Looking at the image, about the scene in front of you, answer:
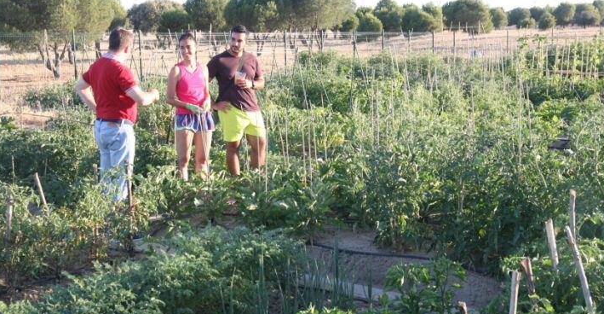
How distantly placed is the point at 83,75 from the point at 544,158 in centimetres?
329

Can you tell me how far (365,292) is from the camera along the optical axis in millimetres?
3595

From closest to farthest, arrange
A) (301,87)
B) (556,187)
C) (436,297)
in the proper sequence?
(436,297), (556,187), (301,87)

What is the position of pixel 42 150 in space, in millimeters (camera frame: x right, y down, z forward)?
(-2439, -60, 6026)

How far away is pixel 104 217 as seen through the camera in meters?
4.11

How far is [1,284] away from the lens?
12.5ft

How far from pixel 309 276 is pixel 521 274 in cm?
123

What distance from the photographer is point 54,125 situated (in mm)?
7344

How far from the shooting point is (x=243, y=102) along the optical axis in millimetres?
5366

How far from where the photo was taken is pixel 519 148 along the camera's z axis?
3789 millimetres

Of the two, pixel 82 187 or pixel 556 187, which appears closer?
pixel 556 187

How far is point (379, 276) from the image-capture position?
4.08 metres

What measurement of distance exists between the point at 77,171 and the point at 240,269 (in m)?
2.93

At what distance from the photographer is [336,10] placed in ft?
132

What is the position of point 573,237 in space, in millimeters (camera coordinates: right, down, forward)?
(1043, 309, 2432)

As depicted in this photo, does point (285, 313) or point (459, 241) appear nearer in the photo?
point (285, 313)

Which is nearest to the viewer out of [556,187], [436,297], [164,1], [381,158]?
[436,297]

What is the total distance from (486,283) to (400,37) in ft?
120

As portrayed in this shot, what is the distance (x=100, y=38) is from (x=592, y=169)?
23.5 metres

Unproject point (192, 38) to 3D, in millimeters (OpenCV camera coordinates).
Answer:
(-862, -926, 5019)

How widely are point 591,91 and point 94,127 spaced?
874 centimetres

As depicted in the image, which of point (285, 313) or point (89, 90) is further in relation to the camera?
point (89, 90)

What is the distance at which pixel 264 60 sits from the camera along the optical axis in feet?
85.1
